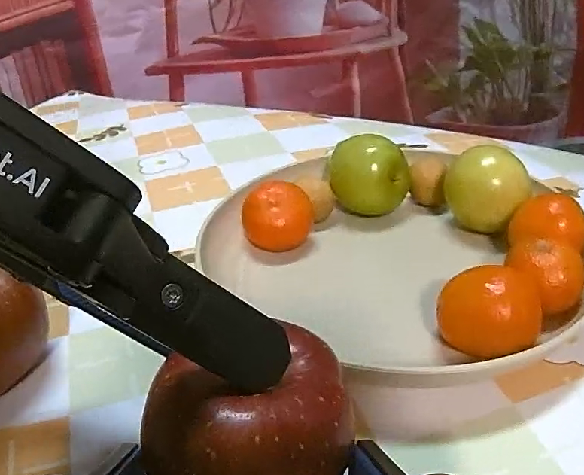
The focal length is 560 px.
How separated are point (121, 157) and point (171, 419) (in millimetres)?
368

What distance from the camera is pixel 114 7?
0.829m

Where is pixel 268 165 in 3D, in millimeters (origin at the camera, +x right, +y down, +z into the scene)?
(-17, -53, 407)

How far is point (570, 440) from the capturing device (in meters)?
0.178

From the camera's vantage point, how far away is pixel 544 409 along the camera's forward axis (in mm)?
192

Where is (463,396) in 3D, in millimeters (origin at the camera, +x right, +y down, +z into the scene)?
(67, 59, 202)

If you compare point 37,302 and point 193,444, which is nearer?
point 193,444

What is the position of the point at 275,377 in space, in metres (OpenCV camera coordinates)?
(-0.004, 0.031, 0.122)

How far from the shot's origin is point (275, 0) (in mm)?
891

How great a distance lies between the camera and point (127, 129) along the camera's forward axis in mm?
516

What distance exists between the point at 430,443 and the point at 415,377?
2.6cm

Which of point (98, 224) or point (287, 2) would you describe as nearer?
point (98, 224)

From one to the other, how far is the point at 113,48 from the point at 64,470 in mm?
814

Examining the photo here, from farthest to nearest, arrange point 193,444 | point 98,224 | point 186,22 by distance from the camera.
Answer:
point 186,22 → point 193,444 → point 98,224

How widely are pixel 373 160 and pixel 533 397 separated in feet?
0.499

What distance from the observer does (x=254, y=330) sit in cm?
12.3

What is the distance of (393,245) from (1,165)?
0.769 ft

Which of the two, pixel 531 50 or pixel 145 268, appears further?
pixel 531 50

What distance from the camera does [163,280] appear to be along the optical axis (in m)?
0.113

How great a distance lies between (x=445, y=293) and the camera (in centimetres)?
21.7

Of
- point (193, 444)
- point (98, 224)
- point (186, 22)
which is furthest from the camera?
point (186, 22)

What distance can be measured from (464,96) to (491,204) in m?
0.865

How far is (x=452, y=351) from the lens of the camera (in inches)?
8.63
